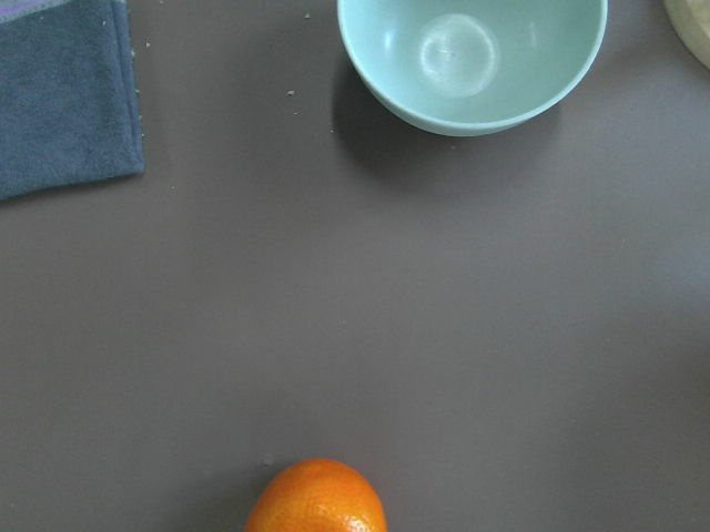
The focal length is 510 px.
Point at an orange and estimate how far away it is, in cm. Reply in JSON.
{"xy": [318, 493], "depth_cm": 24.4}
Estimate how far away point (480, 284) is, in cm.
29.8
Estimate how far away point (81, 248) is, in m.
0.31
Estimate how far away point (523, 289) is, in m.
0.30
